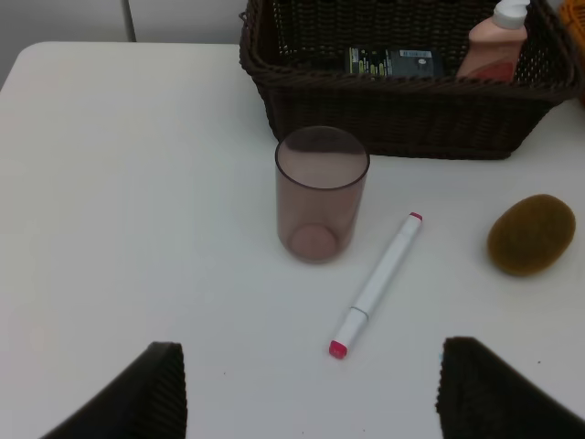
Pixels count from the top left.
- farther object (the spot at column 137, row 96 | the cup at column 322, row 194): spot at column 137, row 96
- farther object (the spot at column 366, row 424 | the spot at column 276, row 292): spot at column 276, row 292
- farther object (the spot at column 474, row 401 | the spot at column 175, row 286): spot at column 175, row 286
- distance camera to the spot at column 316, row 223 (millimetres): 413
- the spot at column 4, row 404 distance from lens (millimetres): 373
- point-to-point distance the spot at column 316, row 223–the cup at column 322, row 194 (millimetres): 36
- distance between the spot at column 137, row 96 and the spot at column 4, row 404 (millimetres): 334
